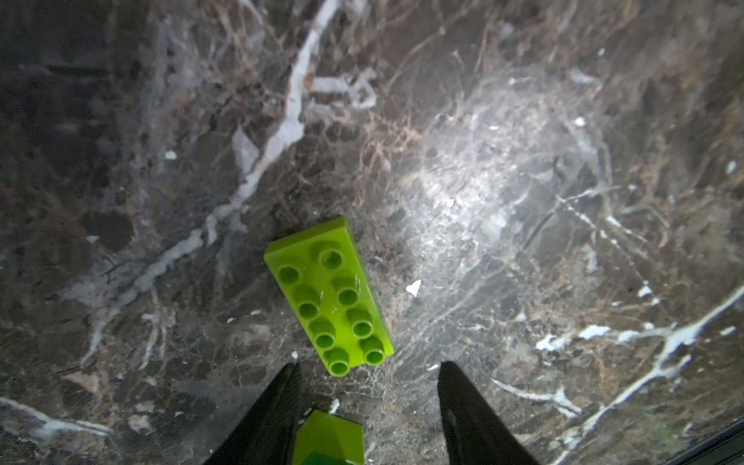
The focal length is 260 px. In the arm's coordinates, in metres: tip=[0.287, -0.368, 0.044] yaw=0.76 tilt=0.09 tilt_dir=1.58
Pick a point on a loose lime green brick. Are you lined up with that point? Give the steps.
Loose lime green brick: pixel (328, 295)
Going straight down, the gripper lands at: (363, 341)
Offset right in the image ~ -0.014 m
Offset up in the image ~ 0.020 m
Image right, in the arm's axes = (cos(yaw), sin(yaw)) = (cos(0.76), sin(0.76)) = (0.725, 0.689)
Image up, in the arm's axes = (-sin(yaw), cos(yaw)) = (-0.689, 0.725)
Move = offset right * image right + offset up * image up = -0.014 * (0.725, 0.689) + 0.020 * (-0.689, 0.725) = (-0.024, 0.005) m
New position = tip + move = (0.287, -0.368) + (-0.024, 0.005) = (0.263, -0.363) m
Length of the move = sqrt((-0.024)**2 + 0.005**2) = 0.025 m
Lined up (within 0.02 m)? 0.025 >= 0.02, so no
